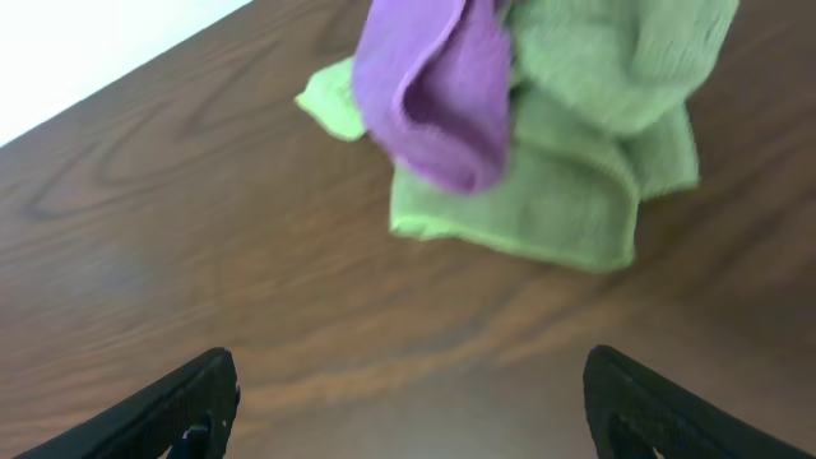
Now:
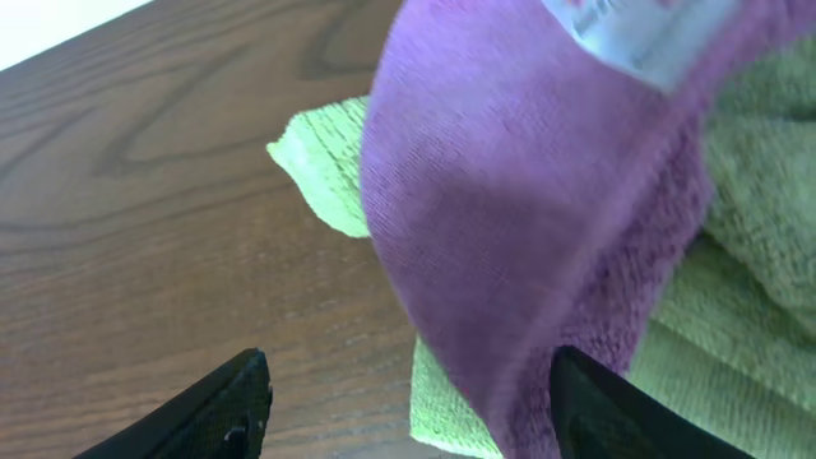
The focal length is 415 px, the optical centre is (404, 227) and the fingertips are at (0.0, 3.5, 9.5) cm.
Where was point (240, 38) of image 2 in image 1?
[275, 36]
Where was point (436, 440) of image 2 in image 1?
[402, 217]
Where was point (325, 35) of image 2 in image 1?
[331, 25]
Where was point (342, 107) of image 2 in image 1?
[342, 63]
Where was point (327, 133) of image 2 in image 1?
[333, 78]
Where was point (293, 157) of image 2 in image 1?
[313, 99]
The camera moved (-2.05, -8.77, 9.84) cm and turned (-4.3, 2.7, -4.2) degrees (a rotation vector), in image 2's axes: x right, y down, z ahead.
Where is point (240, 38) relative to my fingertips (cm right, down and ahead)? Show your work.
Same point in image 1: (275, 36)
Lens distortion: small
Corrected for the turn = (275, 36) rotated by (4.3, -2.7, 4.2) degrees = (264, -17)
Disparity in y = -17 - 38 = -55 px
Pixels from centre = -17 - 227 = -244 px
Depth = (focal length × move down - pixels from centre × move ahead) / disparity = (415 × (-8.77) - (-244) × 9.84) / (-55) = (-3639.55 - (-2400.96)) / (-55) = -1238.59 / (-55) = 22.5 cm
Right of the camera = (x - centre x) × depth / focal length = (240 - 404) × 22.5 / 415 = -8.9 cm
Down from the camera = (y - centre y) × depth / focal length = (38 - 227) × 22.5 / 415 = -10.2 cm
Offset = (right, down, depth) - fingertips = (-8.9, -10.2, 22.5) - (0.0, 3.5, 9.5) = (-8.9, -13.7, 13.0) cm
Would the fingertips close on that exact spot? no
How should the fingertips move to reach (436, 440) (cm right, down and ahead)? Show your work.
Same point in image 1: (402, 217)
Lens distortion: small
Corrected for the turn = (402, 217) rotated by (4.3, -2.7, 4.2) degrees = (384, 185)
Disparity in y = 185 - 440 = -255 px
Pixels from centre = 185 - 227 = -42 px
Depth = (focal length × move down - pixels from centre × move ahead) / disparity = (415 × (-8.77) - (-42) × 9.84) / (-255) = (-3639.55 - (-413.28)) / (-255) = -3226.27 / (-255) = 12.7 cm
Right of the camera = (x - centre x) × depth / focal length = (436 - 404) × 12.7 / 415 = 1.0 cm
Down from the camera = (y - centre y) × depth / focal length = (440 - 227) × 12.7 / 415 = 6.5 cm
Offset = (right, down, depth) - fingertips = (1.0, 6.5, 12.7) - (0.0, 3.5, 9.5) = (1.0, 3.0, 3.2) cm
Would the fingertips close on that exact spot? no
